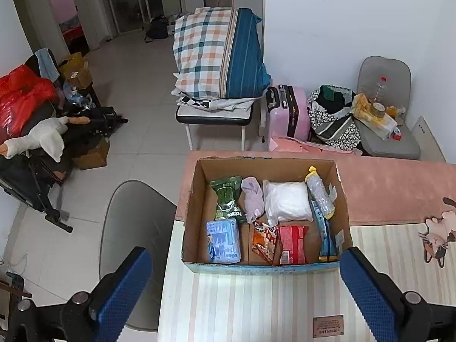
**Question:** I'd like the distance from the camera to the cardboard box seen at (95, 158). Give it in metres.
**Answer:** 1.540

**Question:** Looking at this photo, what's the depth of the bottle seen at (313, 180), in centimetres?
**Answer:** 54.7

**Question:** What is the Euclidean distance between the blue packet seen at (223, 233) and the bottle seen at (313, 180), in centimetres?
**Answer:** 24.9

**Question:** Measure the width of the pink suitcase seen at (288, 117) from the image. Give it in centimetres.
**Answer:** 21.3

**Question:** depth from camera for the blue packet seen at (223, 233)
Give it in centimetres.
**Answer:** 48.7

